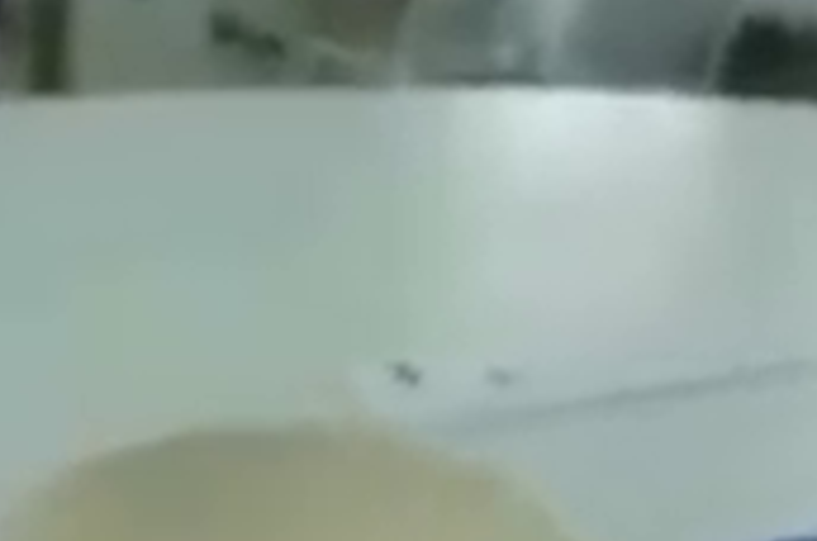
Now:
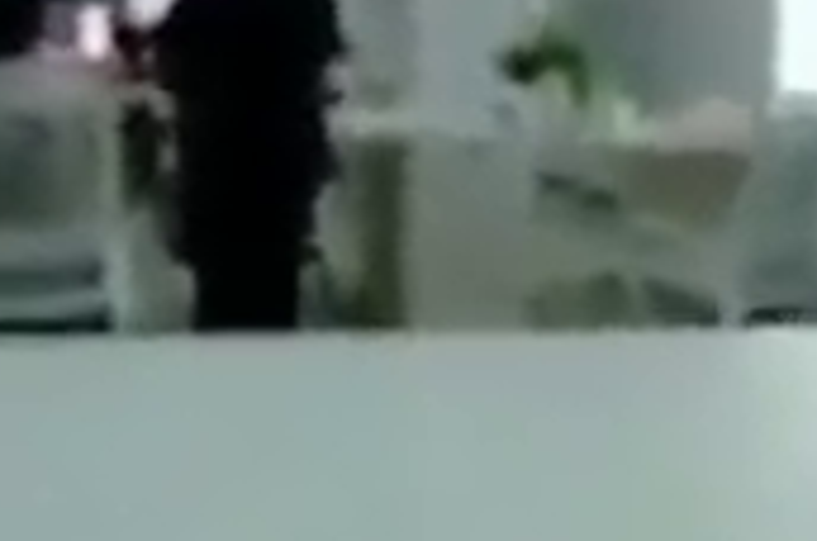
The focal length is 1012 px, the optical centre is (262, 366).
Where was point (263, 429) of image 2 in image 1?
out of view
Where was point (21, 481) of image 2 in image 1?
out of view
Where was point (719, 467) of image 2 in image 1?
[322, 179]
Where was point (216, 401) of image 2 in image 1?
out of view
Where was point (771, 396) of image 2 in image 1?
[397, 131]
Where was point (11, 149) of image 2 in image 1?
out of view
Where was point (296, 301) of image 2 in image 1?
out of view
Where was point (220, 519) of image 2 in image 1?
out of view
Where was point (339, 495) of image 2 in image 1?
out of view
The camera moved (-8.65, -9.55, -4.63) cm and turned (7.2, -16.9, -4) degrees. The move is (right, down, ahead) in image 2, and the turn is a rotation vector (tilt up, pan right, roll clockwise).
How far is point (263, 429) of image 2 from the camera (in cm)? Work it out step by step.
Same point in image 1: out of view, so can't triangulate
Depth ~ 69.5 cm
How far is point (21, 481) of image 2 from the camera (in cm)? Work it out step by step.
Same point in image 1: out of view, so can't triangulate
Depth ~ 61.0 cm
